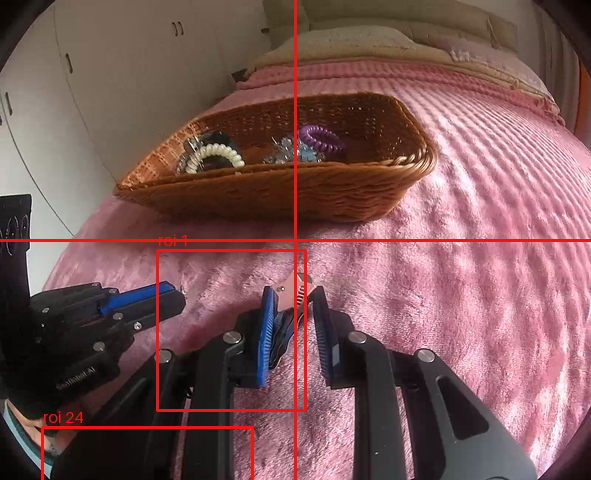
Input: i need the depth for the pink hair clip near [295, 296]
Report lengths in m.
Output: I'd say 0.125 meters.
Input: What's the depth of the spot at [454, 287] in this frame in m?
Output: I'd estimate 0.115 meters.
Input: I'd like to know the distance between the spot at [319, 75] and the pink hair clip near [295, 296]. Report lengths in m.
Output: Roughly 0.841 meters in a straight line.
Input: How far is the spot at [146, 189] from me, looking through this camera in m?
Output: Close to 0.152 meters.
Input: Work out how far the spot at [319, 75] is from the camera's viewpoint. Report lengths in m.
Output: 0.672 meters from the camera.
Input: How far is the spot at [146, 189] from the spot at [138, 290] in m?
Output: I'd say 0.080 meters.
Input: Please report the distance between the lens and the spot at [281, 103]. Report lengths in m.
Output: Roughly 0.245 meters from the viewpoint.
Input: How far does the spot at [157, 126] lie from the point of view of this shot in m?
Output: That's 1.035 meters.
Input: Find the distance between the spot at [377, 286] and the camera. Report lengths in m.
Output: 0.129 meters from the camera.
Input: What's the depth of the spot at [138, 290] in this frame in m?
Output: Approximately 0.128 meters.
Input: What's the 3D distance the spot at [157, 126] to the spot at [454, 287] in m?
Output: Roughly 1.459 meters in a straight line.
